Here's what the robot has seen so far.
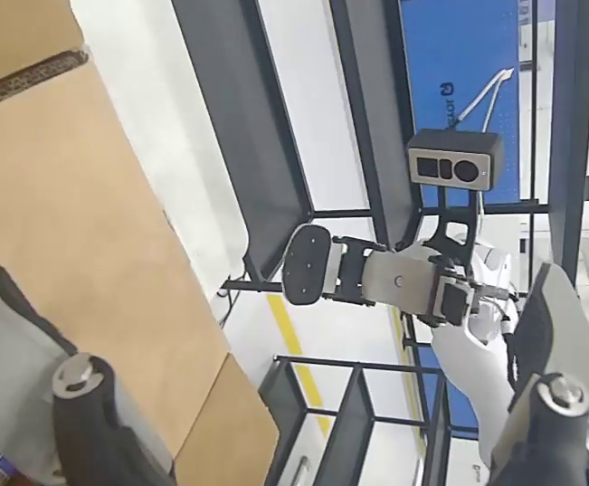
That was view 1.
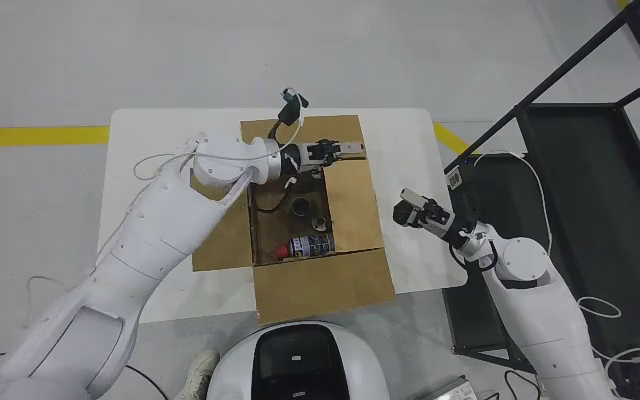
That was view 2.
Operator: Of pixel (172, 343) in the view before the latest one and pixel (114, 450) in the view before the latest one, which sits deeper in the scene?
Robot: pixel (172, 343) in the view before the latest one
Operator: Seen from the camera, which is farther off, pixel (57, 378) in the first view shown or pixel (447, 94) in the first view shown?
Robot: Pixel (447, 94) in the first view shown is deeper.
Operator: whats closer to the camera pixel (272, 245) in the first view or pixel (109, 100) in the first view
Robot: Pixel (109, 100) in the first view is closer.
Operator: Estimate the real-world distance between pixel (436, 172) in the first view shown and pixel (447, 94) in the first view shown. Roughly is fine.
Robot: They're about 271 cm apart.
